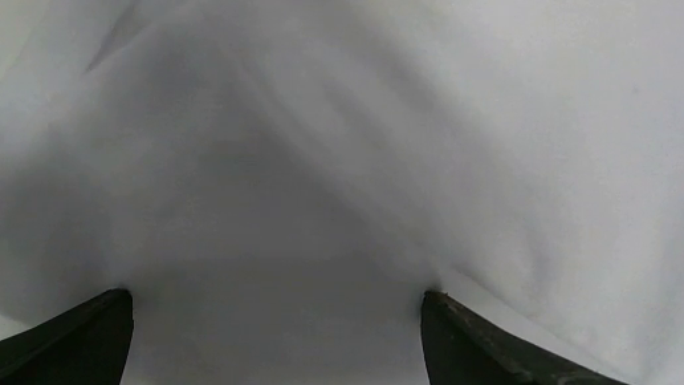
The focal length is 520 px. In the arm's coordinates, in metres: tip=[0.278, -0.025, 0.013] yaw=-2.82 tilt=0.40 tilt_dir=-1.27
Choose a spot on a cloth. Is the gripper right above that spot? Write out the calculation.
Cloth: pixel (273, 126)
Where the gripper would land: (274, 293)
Offset right in the picture ≈ 0.001 m
Offset up in the picture ≈ 0.049 m
Picture right, in the arm's axes = (cos(yaw), sin(yaw)) = (cos(-2.82), sin(-2.82)) = (-0.949, -0.316)
Picture up, in the arm's axes = (-sin(yaw), cos(yaw)) = (0.316, -0.949)
Move = offset right × picture right + offset up × picture up = 0.001 × (-0.949, -0.316) + 0.049 × (0.316, -0.949) = (0.015, -0.047) m
New position = tip + move = (0.278, -0.025) + (0.015, -0.047) = (0.293, -0.072) m
Distance to move = √(0.015² + (-0.047)²) = 0.049 m
Lined up (within 0.02 m)? 0.049 ≥ 0.02, so no
